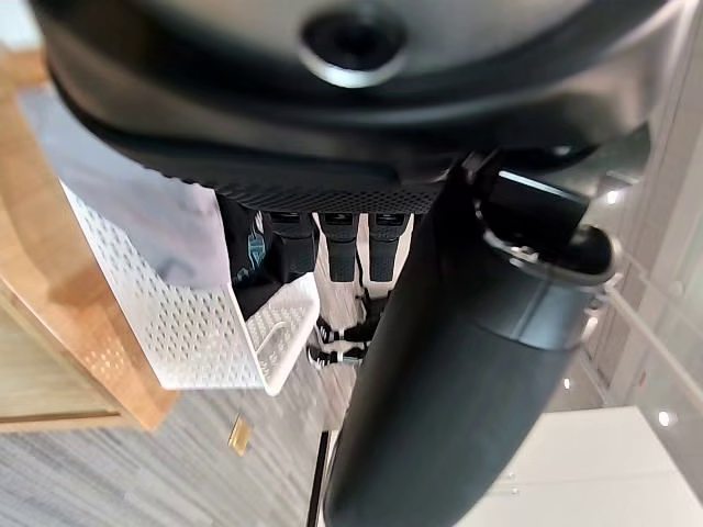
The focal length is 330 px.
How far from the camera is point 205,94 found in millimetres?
48

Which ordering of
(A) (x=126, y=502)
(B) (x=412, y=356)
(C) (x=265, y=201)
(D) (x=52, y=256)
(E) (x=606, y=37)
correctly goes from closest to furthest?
(E) (x=606, y=37), (B) (x=412, y=356), (C) (x=265, y=201), (D) (x=52, y=256), (A) (x=126, y=502)

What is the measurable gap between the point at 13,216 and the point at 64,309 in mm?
82

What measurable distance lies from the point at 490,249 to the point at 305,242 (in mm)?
131

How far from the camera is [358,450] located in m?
0.08

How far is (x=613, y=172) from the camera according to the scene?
0.182ft

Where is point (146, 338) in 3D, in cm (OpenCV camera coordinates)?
(-22.0, 6.2, 33.3)

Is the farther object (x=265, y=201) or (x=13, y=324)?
(x=13, y=324)

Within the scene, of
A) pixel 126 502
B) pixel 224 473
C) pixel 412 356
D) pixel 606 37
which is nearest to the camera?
pixel 606 37

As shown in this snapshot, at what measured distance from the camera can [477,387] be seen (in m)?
0.06

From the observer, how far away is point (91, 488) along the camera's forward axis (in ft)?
2.17

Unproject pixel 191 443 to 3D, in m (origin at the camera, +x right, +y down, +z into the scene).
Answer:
(-0.490, 0.466, 0.930)

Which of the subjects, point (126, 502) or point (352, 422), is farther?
point (126, 502)

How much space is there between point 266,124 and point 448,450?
0.07 m

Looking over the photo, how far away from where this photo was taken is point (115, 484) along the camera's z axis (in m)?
0.71

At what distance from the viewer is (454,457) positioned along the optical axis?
0.214ft

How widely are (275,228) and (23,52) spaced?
298mm

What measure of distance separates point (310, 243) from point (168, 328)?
0.23 metres

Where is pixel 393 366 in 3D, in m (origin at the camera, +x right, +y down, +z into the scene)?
(0.005, 0.018, 0.065)

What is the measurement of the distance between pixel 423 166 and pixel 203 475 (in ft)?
3.85

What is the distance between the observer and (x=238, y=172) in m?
0.07

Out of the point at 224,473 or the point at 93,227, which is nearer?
the point at 93,227

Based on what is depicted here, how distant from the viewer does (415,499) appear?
0.07m
